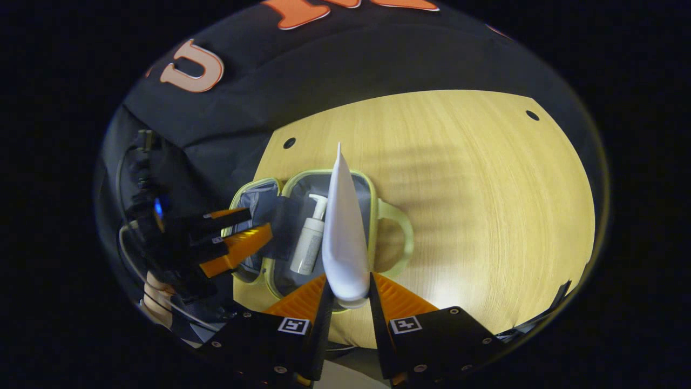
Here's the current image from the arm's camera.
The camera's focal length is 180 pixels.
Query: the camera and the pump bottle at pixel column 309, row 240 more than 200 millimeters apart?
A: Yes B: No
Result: A
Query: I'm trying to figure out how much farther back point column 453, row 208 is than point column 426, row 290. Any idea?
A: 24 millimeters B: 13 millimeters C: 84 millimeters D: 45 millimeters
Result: D
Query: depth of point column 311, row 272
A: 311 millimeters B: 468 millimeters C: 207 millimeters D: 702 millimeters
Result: A
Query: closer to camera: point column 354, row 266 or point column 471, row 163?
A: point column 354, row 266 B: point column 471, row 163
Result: A
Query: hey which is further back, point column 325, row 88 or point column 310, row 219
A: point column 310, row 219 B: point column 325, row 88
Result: B
